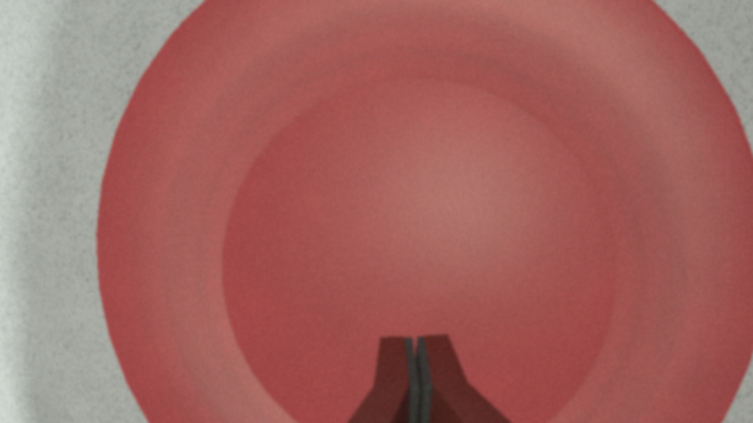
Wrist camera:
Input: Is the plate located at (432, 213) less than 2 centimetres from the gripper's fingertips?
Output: no
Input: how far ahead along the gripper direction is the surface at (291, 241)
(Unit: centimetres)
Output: Approximately 4.2 centimetres.
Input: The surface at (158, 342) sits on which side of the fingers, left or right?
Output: I'd say left.
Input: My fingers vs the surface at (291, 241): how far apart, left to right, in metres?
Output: I'd say 0.039 metres left.
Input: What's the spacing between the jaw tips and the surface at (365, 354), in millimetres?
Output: 32 millimetres from the fingertips.
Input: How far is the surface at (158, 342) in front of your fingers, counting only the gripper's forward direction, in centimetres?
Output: 3.2 centimetres or so.
